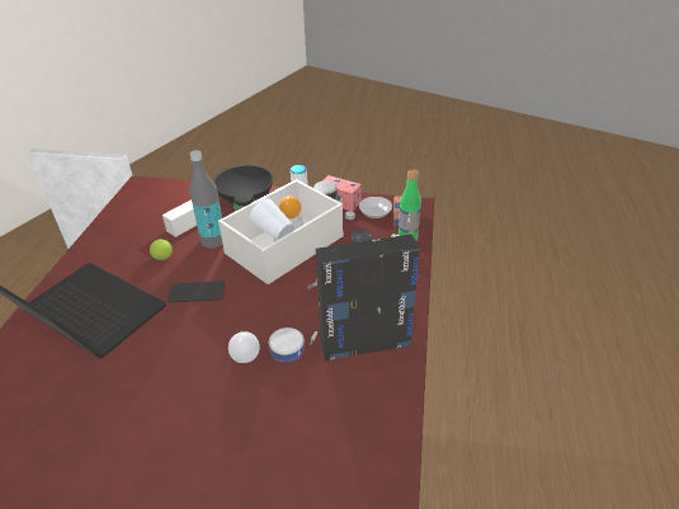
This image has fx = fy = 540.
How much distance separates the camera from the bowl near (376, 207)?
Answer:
1.78 m
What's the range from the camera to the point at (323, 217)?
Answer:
1.56 m
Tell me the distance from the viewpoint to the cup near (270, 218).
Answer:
1.50 m
